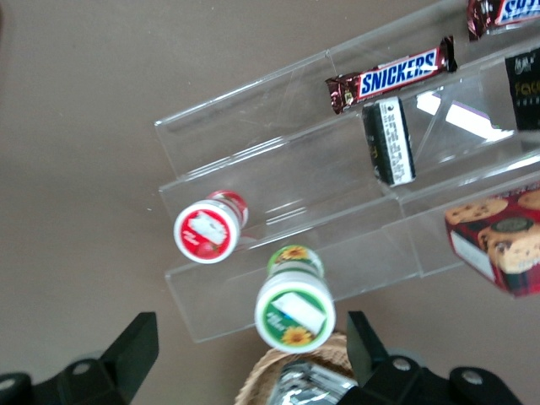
Q: How far does the camera sit from the surface at (109, 181)? Answer in centimeters.
A: 45.6 centimetres
Q: Check which of the surface at (224, 303) and the surface at (238, 137) is farther from the camera.
A: the surface at (238, 137)
Q: If you measured from the camera, would the surface at (10, 141) or the surface at (407, 210) be closer?
A: the surface at (407, 210)
Q: What is the depth value of the surface at (293, 380)? Answer in centimeters.
A: 40.5 centimetres
Q: Work out how far the surface at (488, 148) is from the camera's viewpoint. Answer in centimeters.
A: 38.1 centimetres
Q: Give the 3D distance separating the surface at (488, 148) and the surface at (109, 181). Answer in centimeters.
A: 49.4 centimetres
